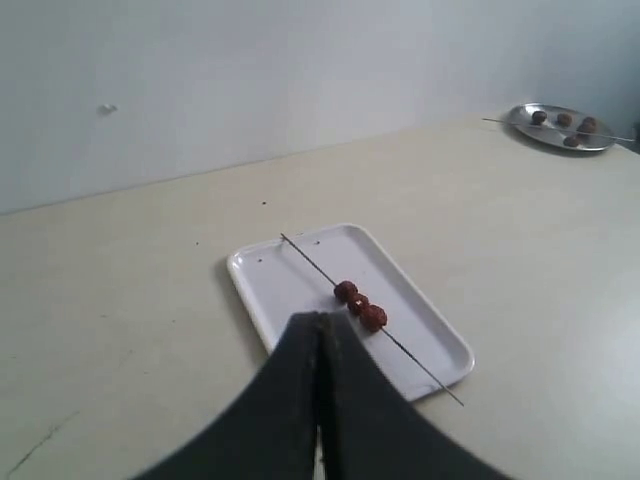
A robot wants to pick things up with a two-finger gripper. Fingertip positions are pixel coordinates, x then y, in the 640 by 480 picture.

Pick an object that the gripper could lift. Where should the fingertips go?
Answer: [[342, 316], [370, 301]]

